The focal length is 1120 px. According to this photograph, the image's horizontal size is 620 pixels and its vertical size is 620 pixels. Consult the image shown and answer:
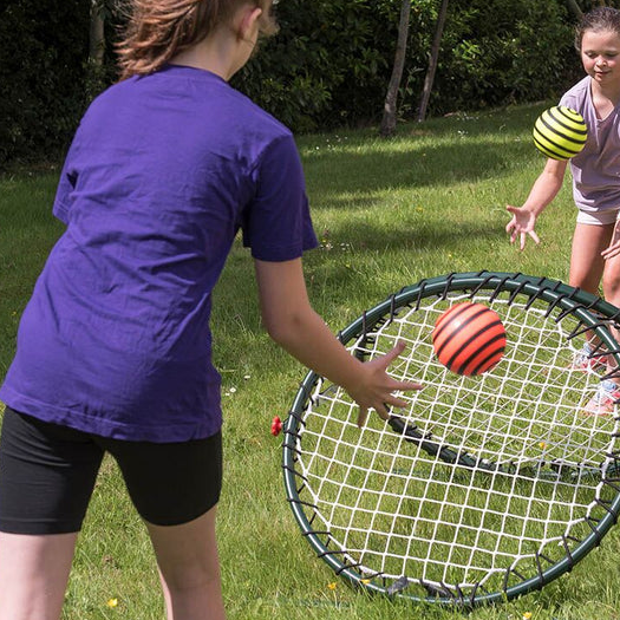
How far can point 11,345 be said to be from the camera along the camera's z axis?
6440mm

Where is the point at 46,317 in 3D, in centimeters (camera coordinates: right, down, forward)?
(-52, 1, 224)

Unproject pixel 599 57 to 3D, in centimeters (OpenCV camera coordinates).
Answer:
(121, -106, 465)

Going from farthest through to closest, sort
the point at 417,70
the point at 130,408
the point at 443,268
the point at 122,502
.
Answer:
1. the point at 417,70
2. the point at 443,268
3. the point at 122,502
4. the point at 130,408

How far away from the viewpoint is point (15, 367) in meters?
2.28

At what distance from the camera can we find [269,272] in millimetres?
2263

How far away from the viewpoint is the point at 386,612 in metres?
3.49

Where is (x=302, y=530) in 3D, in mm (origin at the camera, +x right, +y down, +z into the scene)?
(-23, 737, 3770)

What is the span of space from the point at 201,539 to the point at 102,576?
1527 millimetres

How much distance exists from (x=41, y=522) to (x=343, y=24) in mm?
15660

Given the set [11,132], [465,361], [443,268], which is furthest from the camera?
[11,132]

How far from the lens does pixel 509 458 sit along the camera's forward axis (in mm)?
4420

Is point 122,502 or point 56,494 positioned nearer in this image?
point 56,494

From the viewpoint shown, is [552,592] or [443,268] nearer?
[552,592]

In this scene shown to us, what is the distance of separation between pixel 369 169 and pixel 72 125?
4.95 meters

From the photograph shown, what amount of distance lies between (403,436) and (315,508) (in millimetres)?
499

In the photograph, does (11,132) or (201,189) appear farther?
(11,132)

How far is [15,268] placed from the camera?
8.12 m

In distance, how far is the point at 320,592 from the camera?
12.1 ft

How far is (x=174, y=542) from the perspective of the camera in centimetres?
239

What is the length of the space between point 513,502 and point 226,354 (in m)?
2.24

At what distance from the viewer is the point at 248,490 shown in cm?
441

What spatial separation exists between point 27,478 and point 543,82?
17.7 meters
